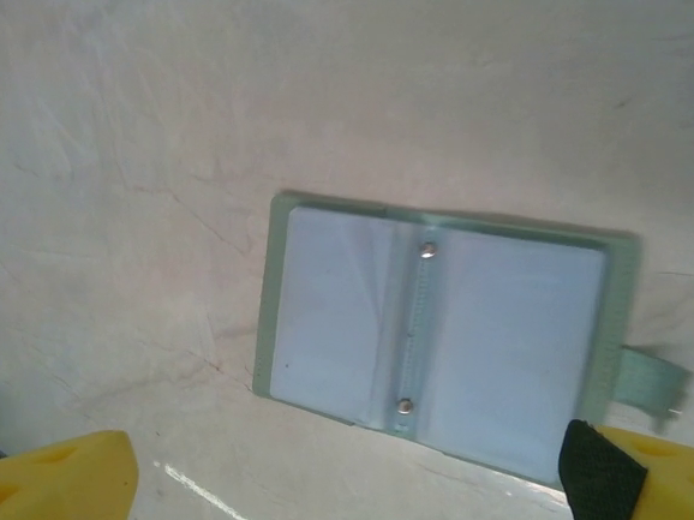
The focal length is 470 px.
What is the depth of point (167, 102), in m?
0.26
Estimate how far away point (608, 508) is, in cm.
7.8
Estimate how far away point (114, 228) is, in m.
0.28
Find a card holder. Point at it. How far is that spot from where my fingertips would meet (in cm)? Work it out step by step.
Where the fingertips would meet: at (350, 453), depth ≈ 9.3 cm
Card holder: at (459, 334), depth ≈ 19.9 cm
Ahead = object depth - fingertip depth = 19.9 - 9.3 = 10.6 cm
Right of the fingertips ≈ 4.8 cm
Down from the fingertips ≈ -1.0 cm
Total distance = sqrt(ahead^2 + right^2 + down^2) = sqrt(10.6^2 + 4.8^2 + (-1.0)^2) = 11.7 cm
